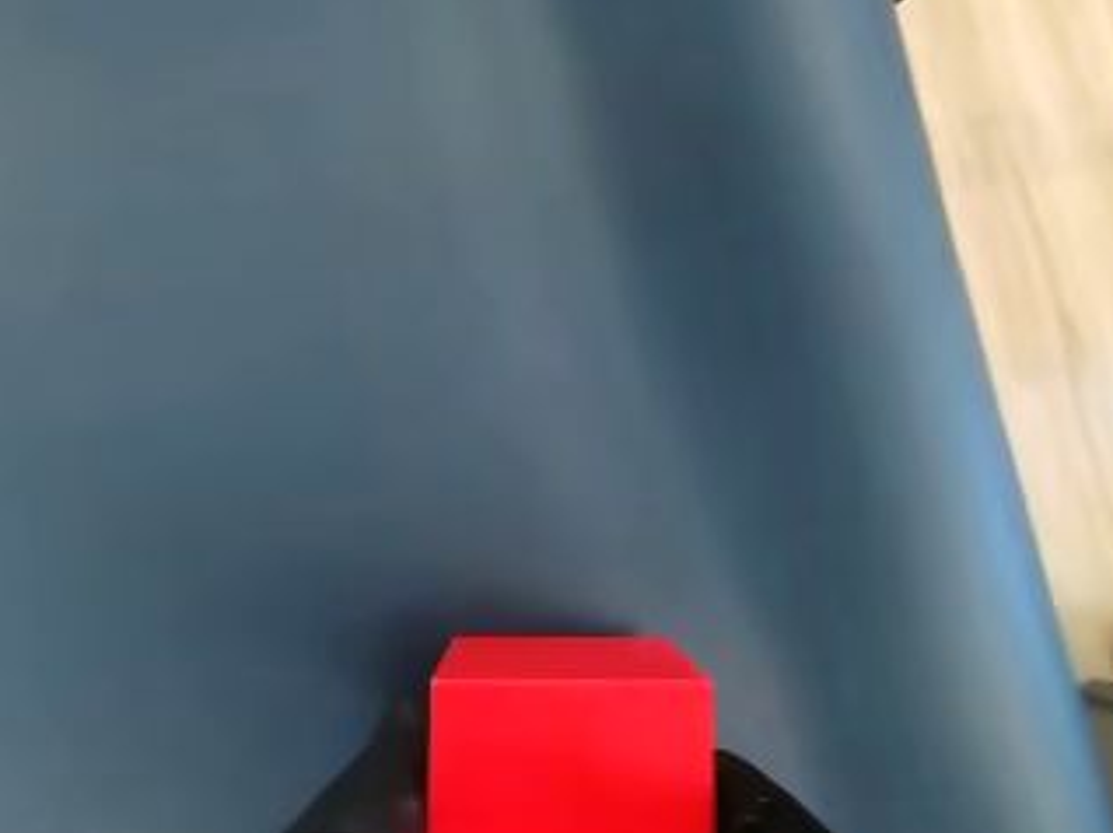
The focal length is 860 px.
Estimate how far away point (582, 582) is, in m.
0.160
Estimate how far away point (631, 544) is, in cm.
16.2
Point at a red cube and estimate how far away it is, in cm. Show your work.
Location: (568, 771)
Edge pixels: (428, 806), (712, 806)
Apparent span = 712 - 428 = 284 px
Actual span ≈ 3.8 cm
Depth = focal length · actual span / apparent span = 860 · 3.8 / 284 = 11.5 cm
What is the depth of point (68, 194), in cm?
14.8
